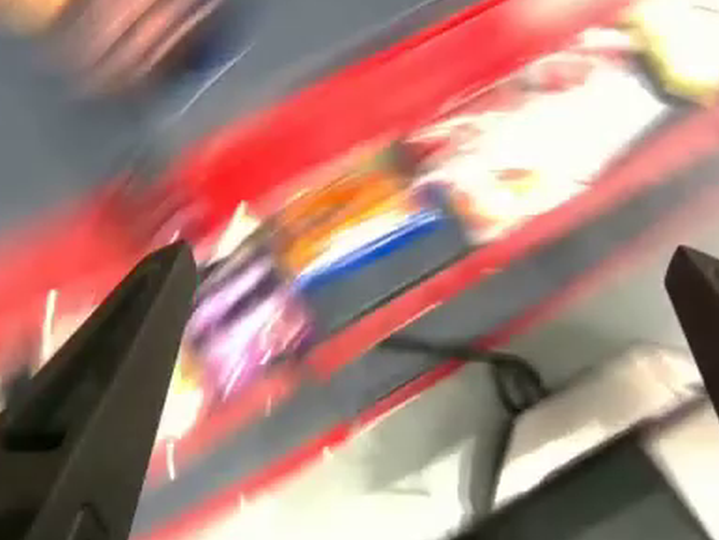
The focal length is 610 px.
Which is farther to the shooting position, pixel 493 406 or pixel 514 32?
pixel 493 406

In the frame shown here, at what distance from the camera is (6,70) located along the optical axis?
10.17 inches

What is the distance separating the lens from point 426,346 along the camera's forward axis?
104.2cm

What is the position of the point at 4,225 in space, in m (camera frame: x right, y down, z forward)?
(-0.133, -0.016, 0.236)

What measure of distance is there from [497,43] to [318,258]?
0.389 meters

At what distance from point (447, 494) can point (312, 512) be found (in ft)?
0.772

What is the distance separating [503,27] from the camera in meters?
0.264

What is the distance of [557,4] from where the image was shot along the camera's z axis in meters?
0.268

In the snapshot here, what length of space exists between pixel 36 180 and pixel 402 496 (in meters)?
0.942

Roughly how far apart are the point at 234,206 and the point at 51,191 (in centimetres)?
6.8

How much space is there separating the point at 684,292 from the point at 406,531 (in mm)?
1021

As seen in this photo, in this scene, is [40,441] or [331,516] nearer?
[40,441]

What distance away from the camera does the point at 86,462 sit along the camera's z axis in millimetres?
82

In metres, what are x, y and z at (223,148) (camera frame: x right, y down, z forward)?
(-0.053, -0.047, 0.244)

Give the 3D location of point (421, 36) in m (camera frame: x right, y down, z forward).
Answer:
(0.025, -0.095, 0.254)

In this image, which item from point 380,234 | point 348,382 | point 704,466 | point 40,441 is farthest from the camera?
point 348,382

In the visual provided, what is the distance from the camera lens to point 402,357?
1039 millimetres

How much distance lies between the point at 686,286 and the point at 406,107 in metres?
0.170

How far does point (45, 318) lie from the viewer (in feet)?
0.862

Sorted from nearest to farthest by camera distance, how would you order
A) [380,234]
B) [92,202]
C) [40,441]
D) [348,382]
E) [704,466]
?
[40,441] → [92,202] → [704,466] → [380,234] → [348,382]

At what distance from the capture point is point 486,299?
3.425 feet

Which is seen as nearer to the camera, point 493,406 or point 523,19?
point 523,19

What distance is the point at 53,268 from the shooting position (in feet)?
0.816
